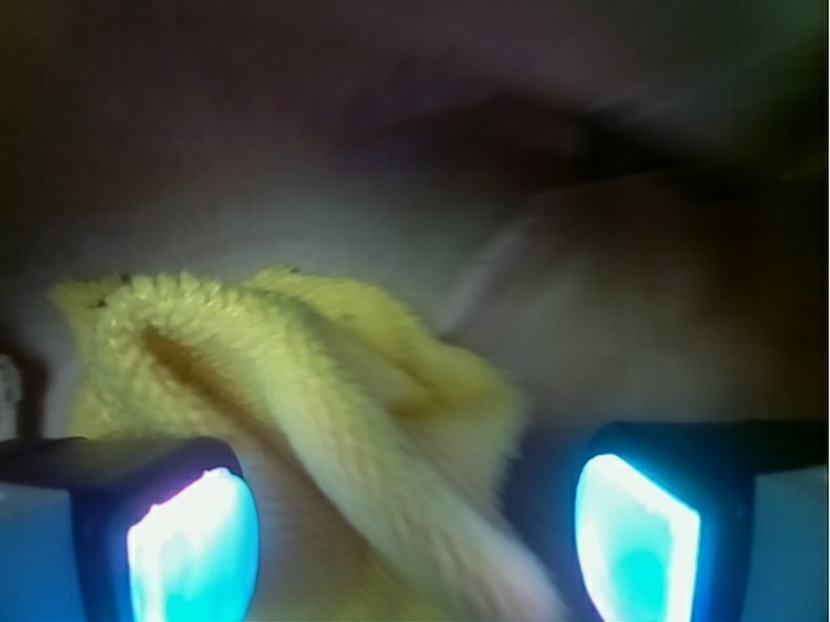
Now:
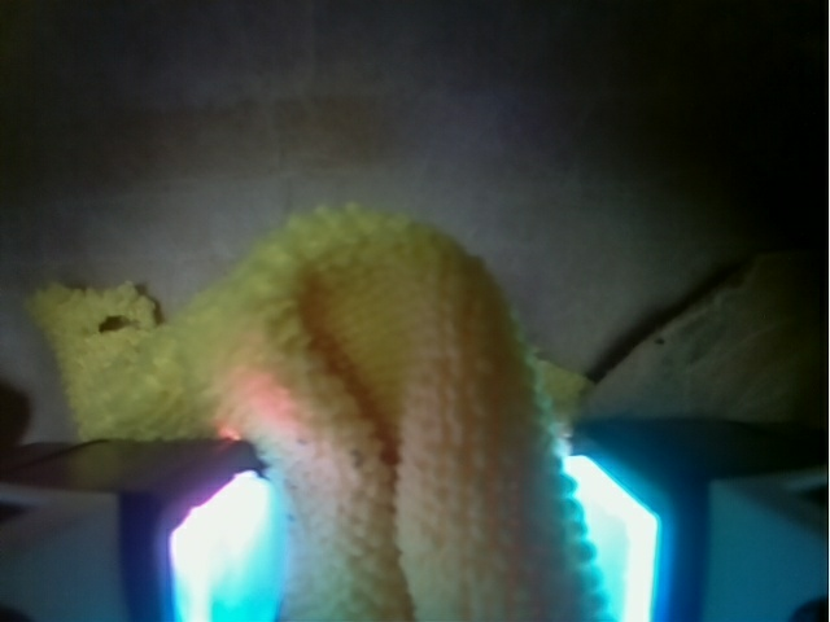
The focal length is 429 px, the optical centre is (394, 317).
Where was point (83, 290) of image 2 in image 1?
[86, 281]
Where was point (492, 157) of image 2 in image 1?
[334, 164]
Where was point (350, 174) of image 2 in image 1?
[248, 186]
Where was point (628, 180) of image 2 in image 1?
[423, 167]
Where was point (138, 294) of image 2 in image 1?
[122, 280]
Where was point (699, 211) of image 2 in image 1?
[474, 179]
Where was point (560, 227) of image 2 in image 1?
[386, 202]
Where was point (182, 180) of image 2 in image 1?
[143, 203]
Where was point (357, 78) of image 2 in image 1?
[241, 128]
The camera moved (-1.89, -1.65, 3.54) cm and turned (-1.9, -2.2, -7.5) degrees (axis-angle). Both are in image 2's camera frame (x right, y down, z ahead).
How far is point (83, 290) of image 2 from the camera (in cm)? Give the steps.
Same point in image 1: (86, 281)
Lens distortion: too large to triangulate
Depth by eye: about 6.3 cm
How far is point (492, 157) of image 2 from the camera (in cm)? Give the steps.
Same point in image 1: (334, 164)
Lens distortion: small
With the camera's turn undone = (334, 164) rotated by (1.9, 2.2, 7.5) degrees = (372, 143)
Shift in x = 372 - 492 = -120 px
Pixels from centre = 372 - 394 = -22 px
Depth = (focal length * move right - pixels from centre * move ahead) / shift = (429 * (-1.89) - (-22) * 3.54) / (-120) = (-810.81 - (-77.88)) / (-120) = -732.93 / (-120) = 6.1 cm
